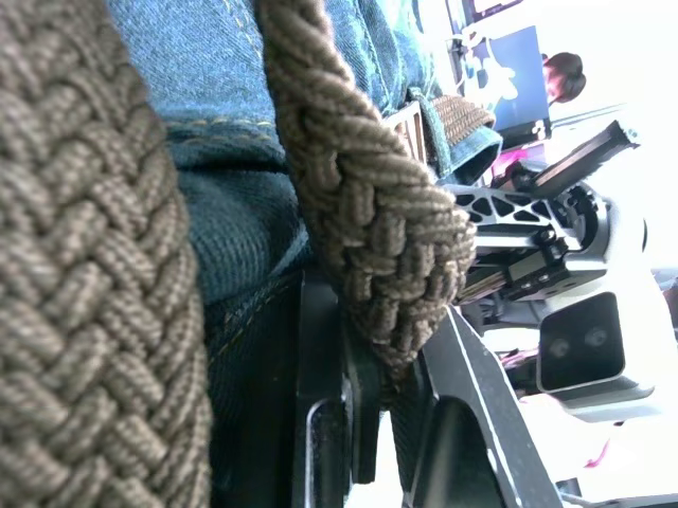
lens-to-point [608, 342] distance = 15.0 cm
point [542, 341] vs point [415, 470] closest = Point [415, 470]
measured depth of point [388, 405] = 6.8 cm
point [415, 470] to point [542, 341] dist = 12.9 cm
distance from camera to point [434, 231] = 5.5 cm
